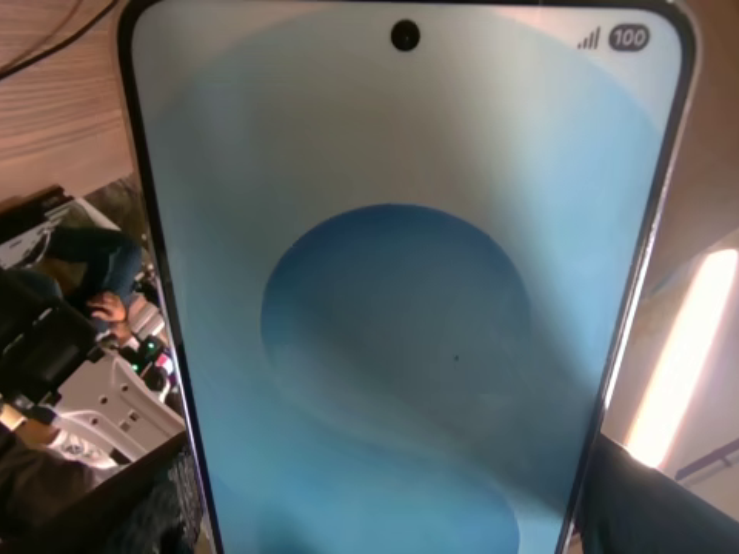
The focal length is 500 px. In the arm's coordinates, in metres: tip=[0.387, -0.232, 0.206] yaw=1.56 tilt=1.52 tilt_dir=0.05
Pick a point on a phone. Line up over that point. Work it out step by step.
Phone: at (402, 153)
Spot straight below the gripper: (386, 454)
Error right in the picture ~ 0.042 m
Error up in the picture ~ 0.005 m
Picture right, in the arm's axes = (cos(yaw), sin(yaw)) = (cos(1.56), sin(1.56)) = (0.011, 1.000)
Picture up, in the arm's axes = (-sin(yaw), cos(yaw)) = (-1.000, 0.011)
Move = error right * picture right + error up * picture up = 0.042 * (0.011, 1.000) + 0.005 * (-1.000, 0.011) = (-0.005, 0.042) m
New position = tip + move = (0.387, -0.232) + (-0.005, 0.042) = (0.382, -0.190) m
Distance to move = sqrt((-0.005)**2 + 0.042**2) = 0.042 m
Lined up to begin with (within 0.02 m)? 0.042 >= 0.02, so no
